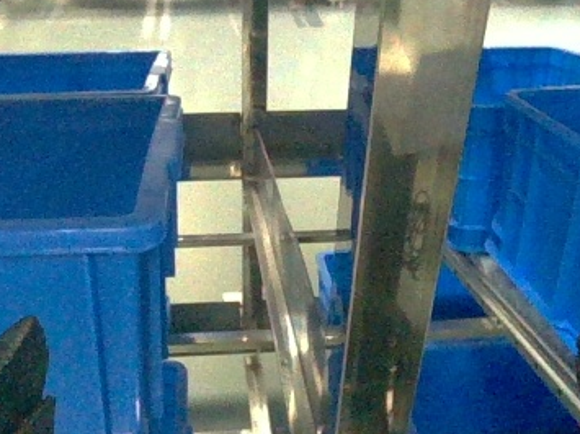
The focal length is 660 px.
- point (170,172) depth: 46.7 cm
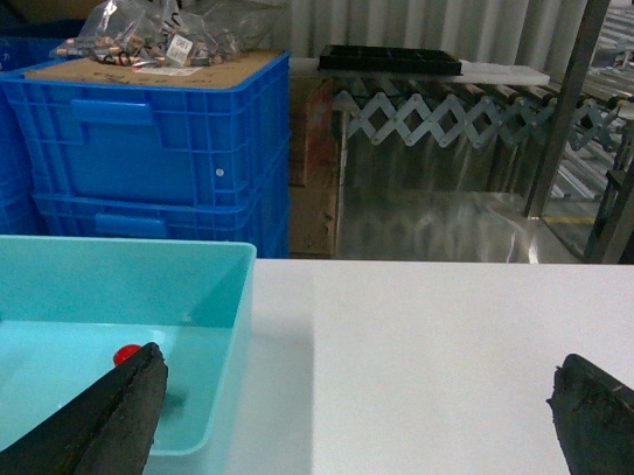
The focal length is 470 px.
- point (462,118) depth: 148.8 cm
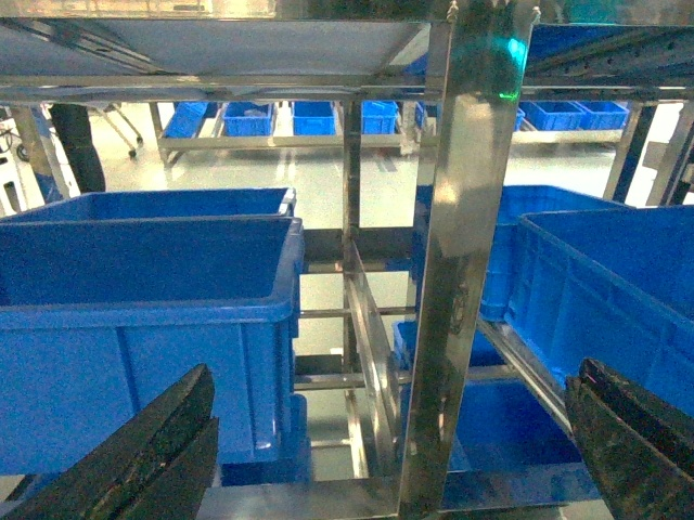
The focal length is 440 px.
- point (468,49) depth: 20.1 cm
